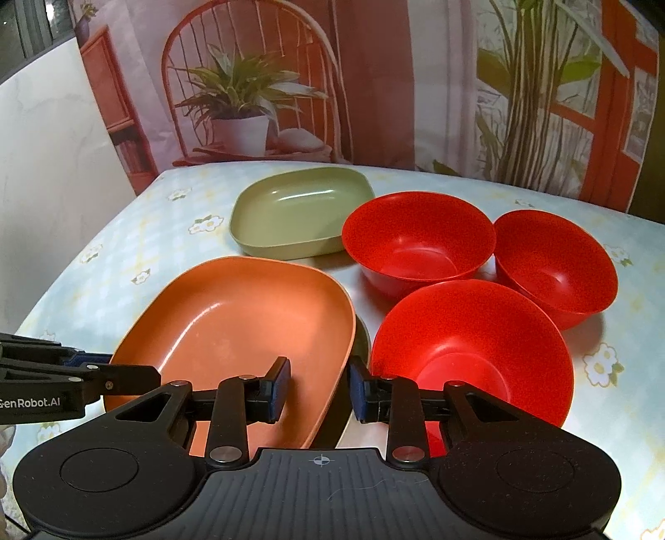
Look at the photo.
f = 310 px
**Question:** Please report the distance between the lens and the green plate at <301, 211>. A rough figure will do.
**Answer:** 0.35 metres

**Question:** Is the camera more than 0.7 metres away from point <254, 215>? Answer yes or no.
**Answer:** no

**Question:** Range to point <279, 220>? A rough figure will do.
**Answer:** 0.34 metres

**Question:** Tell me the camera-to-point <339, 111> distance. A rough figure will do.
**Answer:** 0.46 metres

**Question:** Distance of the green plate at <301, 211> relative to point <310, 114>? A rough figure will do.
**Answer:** 0.25 metres

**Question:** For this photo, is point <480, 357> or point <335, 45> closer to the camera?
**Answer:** point <480, 357>

